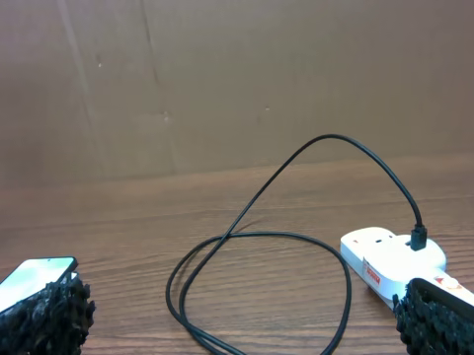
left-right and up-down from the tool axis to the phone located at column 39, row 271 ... Left by 26.4 centimetres, then down by 20.1 centimetres.
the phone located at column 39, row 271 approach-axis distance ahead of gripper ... 23.7 centimetres.
